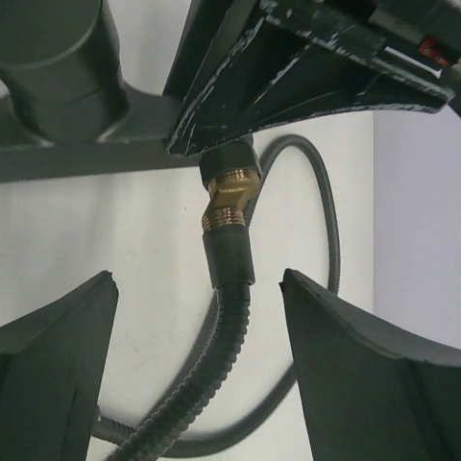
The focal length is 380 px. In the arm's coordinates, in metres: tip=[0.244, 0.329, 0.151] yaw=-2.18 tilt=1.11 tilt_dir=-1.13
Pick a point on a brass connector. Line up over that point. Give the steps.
Brass connector: pixel (232, 189)
Spot straight below the gripper: (57, 265)
Offset right in the picture ≈ 0.022 m
Offset up in the picture ≈ 0.038 m
Picture right, in the arm's axes = (cos(yaw), sin(yaw)) = (cos(-2.18), sin(-2.18)) = (-0.572, -0.820)
Picture up, in the arm's axes = (-sin(yaw), cos(yaw)) = (0.820, -0.572)
Move = offset right × picture right + offset up × picture up = 0.022 × (-0.572, -0.820) + 0.038 × (0.820, -0.572) = (0.019, -0.040) m
Goal = tip + move = (0.244, 0.329) + (0.019, -0.040) = (0.263, 0.289) m
Distance to move = √(0.019² + (-0.040)²) = 0.044 m
Lined up before the move (within 0.02 m)? 0.044 ≥ 0.02, so no
